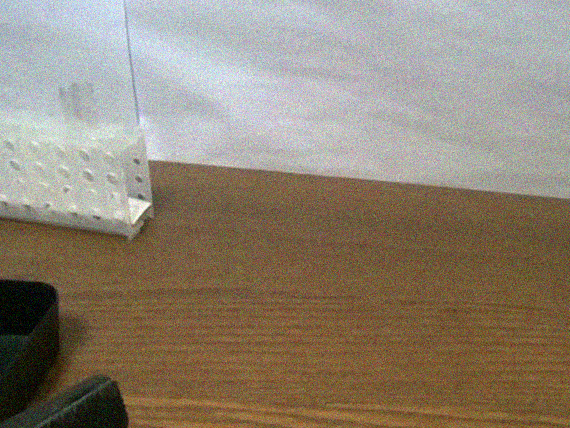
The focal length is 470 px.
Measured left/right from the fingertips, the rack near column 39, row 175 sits 30 cm to the left.
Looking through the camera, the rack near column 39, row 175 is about 41 cm away.
